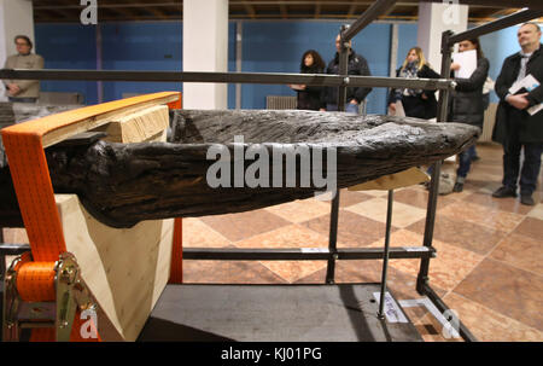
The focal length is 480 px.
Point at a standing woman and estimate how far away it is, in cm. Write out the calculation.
Pixel: (468, 104)
Endpoints: (460, 191), (474, 39)
Size in pixels = √((474 − 460)² + (191 − 39)²) = 153 px
True size ≈ 160.0 cm
Depth = focal length × true size ÷ size in pixels = 480 × 160.0 ÷ 153 = 502.0 cm
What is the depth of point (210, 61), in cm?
617.4
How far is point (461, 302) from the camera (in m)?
2.925
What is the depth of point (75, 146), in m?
1.667
